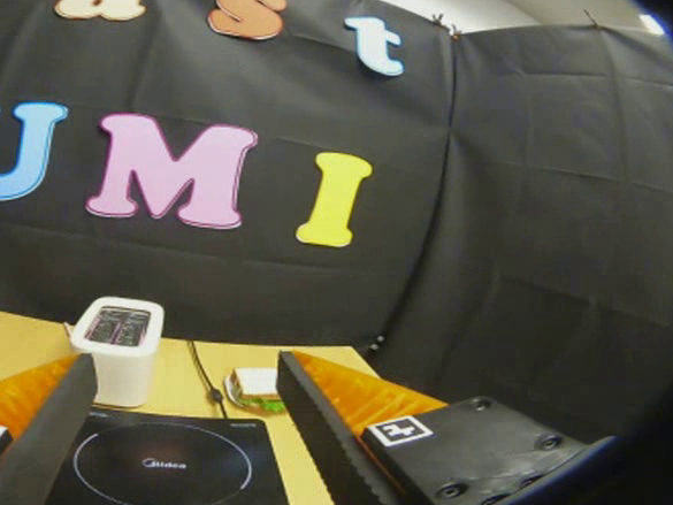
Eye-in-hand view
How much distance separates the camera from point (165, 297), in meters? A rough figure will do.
Approx. 0.76m
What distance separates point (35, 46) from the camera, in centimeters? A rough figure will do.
Approx. 45cm
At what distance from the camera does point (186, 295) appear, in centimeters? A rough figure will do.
Approx. 78cm
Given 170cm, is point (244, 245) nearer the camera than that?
Yes
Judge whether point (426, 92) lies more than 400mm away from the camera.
Yes
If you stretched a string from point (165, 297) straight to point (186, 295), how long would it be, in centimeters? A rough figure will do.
Approx. 5cm
